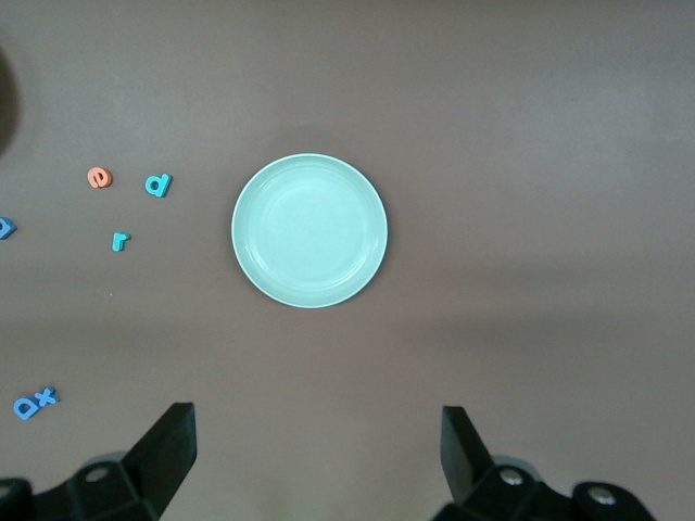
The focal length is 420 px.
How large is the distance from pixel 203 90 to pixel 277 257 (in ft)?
0.758

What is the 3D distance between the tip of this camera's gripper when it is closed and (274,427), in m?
0.497

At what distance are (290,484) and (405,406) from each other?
21.5 cm

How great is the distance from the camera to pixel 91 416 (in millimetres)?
610

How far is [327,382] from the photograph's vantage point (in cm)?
60.3

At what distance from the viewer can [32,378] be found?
1.962 feet

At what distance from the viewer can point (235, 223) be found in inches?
21.02

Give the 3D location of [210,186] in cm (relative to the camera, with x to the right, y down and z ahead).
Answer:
(-18.3, -10.0, 54.9)

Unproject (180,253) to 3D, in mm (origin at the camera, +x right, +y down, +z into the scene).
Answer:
(-229, -12, 566)

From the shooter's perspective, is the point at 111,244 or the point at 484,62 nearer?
the point at 484,62

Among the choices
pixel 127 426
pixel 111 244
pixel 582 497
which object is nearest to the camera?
pixel 582 497

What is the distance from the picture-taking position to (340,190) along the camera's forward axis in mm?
547

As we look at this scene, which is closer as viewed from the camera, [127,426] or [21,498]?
[21,498]

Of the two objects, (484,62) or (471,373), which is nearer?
(484,62)

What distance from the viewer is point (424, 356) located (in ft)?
1.960

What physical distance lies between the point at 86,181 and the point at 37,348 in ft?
0.827

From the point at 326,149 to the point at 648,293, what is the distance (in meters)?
0.491

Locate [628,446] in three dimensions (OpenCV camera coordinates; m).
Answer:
(0.417, 0.277, 0.625)

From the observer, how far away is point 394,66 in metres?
0.524

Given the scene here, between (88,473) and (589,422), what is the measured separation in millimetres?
688

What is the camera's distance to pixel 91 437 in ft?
2.021

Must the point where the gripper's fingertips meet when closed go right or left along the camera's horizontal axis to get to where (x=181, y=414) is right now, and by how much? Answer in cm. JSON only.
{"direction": "left", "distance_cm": 4.5}

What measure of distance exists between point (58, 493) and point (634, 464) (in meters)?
0.767

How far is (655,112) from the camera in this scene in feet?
1.768

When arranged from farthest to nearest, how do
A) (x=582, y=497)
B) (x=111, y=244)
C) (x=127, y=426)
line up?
(x=127, y=426)
(x=111, y=244)
(x=582, y=497)

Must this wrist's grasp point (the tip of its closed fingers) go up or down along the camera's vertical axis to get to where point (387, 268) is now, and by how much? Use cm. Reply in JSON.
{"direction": "up", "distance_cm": 5.1}

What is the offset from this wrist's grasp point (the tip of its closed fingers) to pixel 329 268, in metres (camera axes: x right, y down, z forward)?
(-0.017, -0.051, 0.405)
